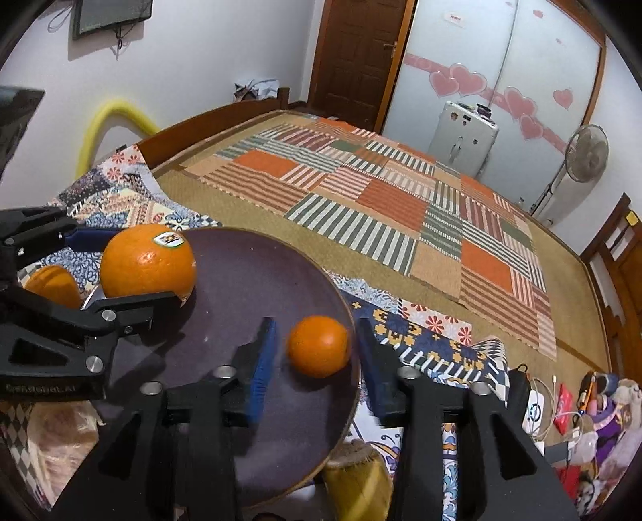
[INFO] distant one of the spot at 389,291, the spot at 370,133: The spot at 370,133.
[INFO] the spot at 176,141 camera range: 630 millimeters.
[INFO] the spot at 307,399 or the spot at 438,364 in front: The spot at 307,399.
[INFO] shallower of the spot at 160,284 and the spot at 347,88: The spot at 160,284.
